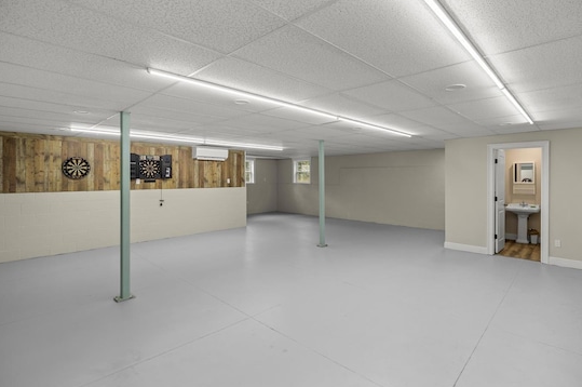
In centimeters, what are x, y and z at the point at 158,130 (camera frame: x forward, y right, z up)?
(534, -234, 112)

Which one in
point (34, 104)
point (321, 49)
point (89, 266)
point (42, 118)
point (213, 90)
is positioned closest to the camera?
point (321, 49)

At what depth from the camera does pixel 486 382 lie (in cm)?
219

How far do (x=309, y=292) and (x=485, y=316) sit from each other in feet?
6.36

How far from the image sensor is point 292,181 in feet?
41.0

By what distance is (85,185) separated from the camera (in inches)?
250

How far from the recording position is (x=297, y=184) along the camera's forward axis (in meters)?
12.4

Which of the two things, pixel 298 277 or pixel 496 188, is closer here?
pixel 298 277

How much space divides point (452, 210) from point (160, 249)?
6140mm

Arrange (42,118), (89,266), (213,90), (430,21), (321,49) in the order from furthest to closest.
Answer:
(89,266) > (42,118) > (213,90) > (321,49) > (430,21)

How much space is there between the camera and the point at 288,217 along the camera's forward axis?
11.1m

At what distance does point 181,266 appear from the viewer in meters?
5.13

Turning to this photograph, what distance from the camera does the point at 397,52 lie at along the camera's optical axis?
196cm

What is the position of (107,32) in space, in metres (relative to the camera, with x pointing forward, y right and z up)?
(1.71, -1.05, 0.92)

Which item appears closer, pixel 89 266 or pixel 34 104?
pixel 34 104

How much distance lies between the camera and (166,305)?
3574 millimetres

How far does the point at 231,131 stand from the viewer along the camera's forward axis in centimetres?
551

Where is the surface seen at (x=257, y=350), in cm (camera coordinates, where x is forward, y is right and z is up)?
(262, -28, -131)

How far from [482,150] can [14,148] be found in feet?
28.8

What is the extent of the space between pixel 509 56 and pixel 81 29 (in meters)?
2.71

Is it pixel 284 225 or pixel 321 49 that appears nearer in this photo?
pixel 321 49

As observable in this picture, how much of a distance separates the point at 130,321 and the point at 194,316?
0.64 m

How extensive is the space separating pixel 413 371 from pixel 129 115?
13.2ft
